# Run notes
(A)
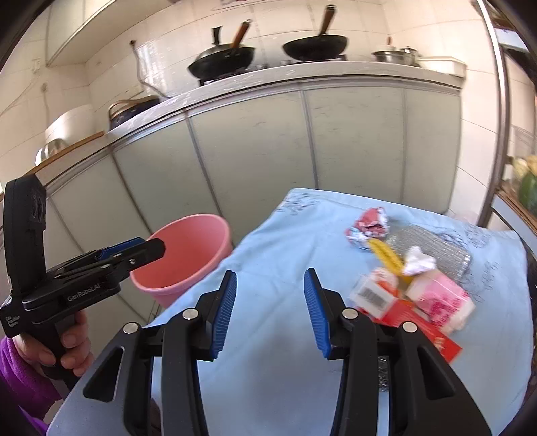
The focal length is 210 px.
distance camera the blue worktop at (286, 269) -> 29.3 cm.
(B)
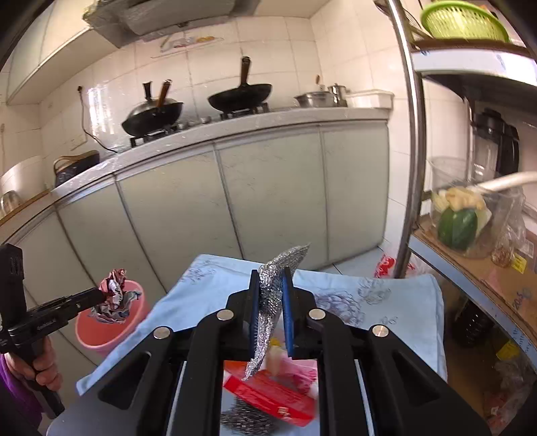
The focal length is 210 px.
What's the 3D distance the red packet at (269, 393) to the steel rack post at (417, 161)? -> 45.8 cm.
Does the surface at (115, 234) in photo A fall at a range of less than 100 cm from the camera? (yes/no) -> Yes.
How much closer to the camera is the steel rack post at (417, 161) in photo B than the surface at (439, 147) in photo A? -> 32.1 cm.
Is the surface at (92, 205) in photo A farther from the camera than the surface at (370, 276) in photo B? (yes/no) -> No.
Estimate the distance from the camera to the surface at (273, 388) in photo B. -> 16.6 cm.
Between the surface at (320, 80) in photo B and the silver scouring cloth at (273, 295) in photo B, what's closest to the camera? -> The silver scouring cloth at (273, 295) in photo B.
